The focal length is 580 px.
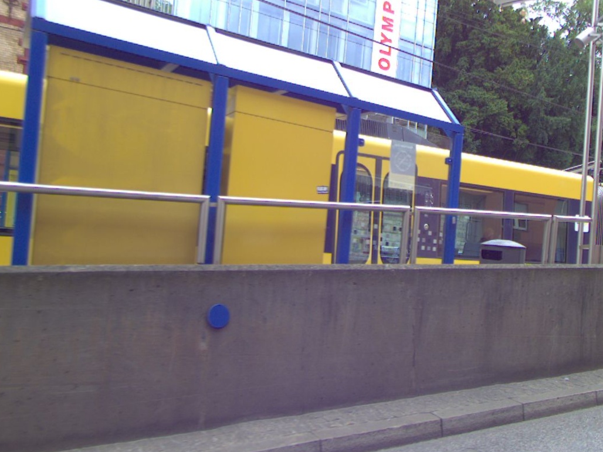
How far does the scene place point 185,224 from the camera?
4.34 meters

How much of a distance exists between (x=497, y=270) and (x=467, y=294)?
1.50 ft

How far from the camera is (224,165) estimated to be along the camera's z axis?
4.48 meters

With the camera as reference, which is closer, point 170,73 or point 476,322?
point 170,73

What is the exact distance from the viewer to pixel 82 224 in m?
4.03

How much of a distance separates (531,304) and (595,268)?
3.50 ft

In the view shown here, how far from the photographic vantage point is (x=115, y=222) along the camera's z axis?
13.5ft

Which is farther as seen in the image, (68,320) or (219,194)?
(219,194)

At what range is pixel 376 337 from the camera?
4671 millimetres

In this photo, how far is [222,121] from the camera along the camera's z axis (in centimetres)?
452

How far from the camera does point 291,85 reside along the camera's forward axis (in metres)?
4.73

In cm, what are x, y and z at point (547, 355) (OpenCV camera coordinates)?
(249, 126, 570)

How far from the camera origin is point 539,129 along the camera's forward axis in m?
31.3

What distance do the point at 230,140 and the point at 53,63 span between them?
4.26 ft

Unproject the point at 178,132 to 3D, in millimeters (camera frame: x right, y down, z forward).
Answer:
(-897, -654, 4300)

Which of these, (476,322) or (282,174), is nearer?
(282,174)

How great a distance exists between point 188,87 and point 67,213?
3.99 ft

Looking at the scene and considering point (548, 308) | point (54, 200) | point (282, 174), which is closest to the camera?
point (54, 200)

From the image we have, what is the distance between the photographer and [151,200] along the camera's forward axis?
423cm

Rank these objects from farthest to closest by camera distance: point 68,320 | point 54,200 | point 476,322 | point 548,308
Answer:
point 548,308, point 476,322, point 54,200, point 68,320

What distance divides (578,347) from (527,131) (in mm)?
28465

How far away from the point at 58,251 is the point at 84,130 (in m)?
0.80

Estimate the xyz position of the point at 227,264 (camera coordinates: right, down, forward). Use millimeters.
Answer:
(-533, 267, 4189)
